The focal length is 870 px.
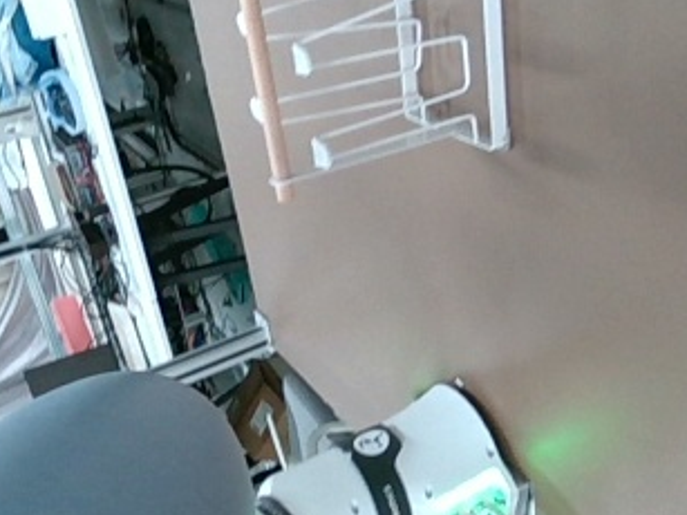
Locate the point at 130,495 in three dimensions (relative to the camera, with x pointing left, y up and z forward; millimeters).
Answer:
(34, -38, 135)

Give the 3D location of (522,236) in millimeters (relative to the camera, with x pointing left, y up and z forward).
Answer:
(-155, 18, 766)

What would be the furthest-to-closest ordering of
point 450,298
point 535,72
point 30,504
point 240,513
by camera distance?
point 450,298 → point 535,72 → point 240,513 → point 30,504

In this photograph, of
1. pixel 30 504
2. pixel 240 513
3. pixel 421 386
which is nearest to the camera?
pixel 30 504

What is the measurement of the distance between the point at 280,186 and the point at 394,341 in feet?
1.440

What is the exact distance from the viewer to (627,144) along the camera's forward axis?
24.26 inches

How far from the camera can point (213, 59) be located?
1.358 m

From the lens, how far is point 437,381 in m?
1.018

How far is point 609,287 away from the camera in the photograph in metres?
0.679

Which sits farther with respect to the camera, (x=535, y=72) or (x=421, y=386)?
(x=421, y=386)

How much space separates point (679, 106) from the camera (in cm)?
56.4

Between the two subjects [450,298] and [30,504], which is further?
[450,298]

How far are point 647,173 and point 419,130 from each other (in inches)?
10.78

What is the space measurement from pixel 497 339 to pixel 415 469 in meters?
0.156

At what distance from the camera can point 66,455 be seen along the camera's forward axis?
13.9 cm

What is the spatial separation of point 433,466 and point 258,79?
439 millimetres

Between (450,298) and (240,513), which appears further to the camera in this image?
(450,298)

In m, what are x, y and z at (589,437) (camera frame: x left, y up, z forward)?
(-0.217, -0.160, 0.767)

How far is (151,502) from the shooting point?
136mm

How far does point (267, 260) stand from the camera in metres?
1.466

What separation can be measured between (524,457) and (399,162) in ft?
1.098

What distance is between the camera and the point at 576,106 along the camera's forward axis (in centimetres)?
65.3

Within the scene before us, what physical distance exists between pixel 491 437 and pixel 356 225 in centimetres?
32.2
